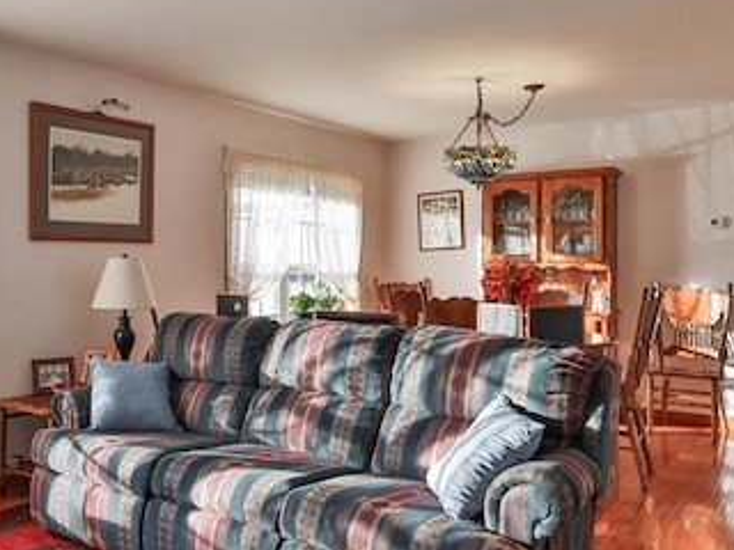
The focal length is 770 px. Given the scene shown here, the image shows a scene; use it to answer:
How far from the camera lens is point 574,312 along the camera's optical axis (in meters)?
4.21

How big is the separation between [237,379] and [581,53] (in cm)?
265

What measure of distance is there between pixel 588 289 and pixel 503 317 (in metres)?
2.53

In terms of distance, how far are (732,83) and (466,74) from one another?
1791 mm

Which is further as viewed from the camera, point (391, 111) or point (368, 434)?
point (391, 111)

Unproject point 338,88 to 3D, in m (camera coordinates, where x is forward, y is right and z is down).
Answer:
(5.23, -0.21, -1.25)

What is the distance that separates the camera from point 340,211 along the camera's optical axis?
684 centimetres

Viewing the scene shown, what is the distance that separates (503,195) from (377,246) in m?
1.26

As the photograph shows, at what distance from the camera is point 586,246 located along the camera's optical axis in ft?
21.8

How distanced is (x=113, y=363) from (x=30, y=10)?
67.2 inches

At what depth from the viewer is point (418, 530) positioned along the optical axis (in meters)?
2.34

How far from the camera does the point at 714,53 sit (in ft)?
15.3

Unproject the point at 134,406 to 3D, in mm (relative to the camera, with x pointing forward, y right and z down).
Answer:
(3439, -1072, 610)

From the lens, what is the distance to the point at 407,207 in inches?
298

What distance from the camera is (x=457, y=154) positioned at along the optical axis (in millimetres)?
5203

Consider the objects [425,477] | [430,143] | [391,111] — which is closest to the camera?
[425,477]

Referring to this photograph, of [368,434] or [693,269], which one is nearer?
[368,434]

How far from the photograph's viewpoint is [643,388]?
667 centimetres

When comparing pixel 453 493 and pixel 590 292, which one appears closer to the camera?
pixel 453 493

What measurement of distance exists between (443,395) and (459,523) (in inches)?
27.9

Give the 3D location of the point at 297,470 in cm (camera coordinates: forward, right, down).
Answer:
(286, -27, 73)

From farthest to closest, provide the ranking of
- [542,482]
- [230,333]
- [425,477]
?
[230,333] > [425,477] > [542,482]

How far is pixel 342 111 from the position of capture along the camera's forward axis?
6032mm
